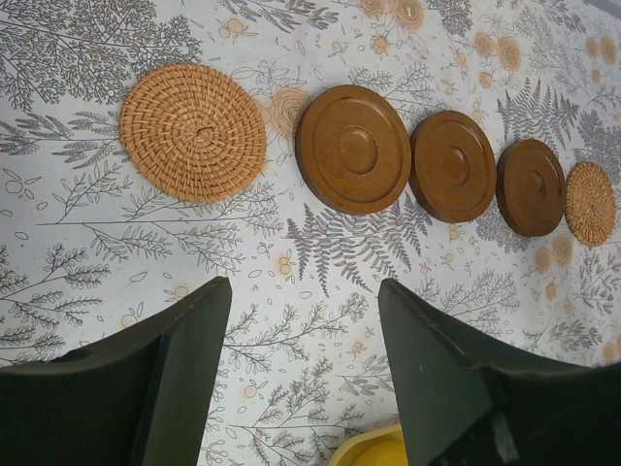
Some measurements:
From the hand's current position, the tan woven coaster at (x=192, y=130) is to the left.
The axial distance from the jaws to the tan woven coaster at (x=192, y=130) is 144 mm.
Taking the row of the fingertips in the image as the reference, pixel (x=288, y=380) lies below it.
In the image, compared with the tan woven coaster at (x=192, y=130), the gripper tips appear lower.
